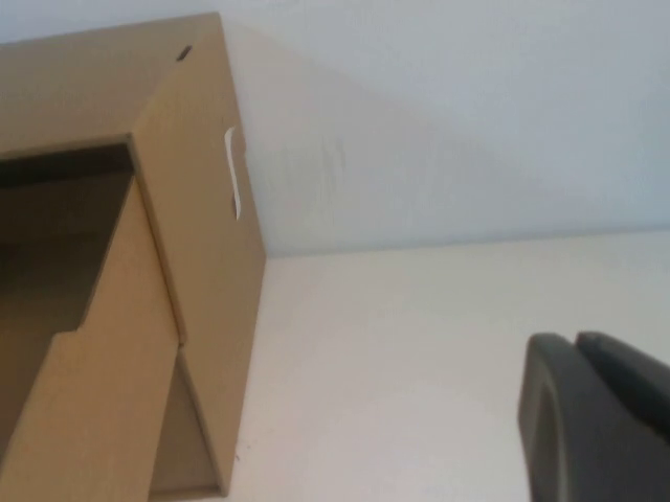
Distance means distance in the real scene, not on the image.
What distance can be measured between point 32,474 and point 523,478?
0.346 meters

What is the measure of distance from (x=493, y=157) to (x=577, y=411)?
0.624 metres

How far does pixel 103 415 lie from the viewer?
28.6 centimetres

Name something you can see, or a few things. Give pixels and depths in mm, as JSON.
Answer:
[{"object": "drawer", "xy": [95, 397], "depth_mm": 280}, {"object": "sleeve", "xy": [200, 209], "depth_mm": 465}, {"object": "pale back wall", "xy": [471, 105], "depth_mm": 642}]

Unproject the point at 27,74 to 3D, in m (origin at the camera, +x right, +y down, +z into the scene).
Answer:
(-0.223, -0.138, 0.477)

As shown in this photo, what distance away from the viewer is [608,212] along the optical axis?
0.709 metres

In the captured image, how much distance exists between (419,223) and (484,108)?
151mm

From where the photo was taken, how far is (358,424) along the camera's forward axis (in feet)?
1.721

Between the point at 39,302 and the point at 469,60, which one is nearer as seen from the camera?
the point at 39,302

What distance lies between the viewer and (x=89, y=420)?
0.273m

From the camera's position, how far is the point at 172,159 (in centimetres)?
40.2

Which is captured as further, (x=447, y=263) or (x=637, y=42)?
(x=447, y=263)

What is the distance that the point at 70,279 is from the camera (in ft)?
1.609

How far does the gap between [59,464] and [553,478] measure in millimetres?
228

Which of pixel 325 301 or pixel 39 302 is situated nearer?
pixel 39 302

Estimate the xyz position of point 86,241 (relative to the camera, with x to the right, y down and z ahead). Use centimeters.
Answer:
(-20.3, -1.5, 53.8)

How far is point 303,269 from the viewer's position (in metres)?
0.746

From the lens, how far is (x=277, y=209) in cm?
72.5
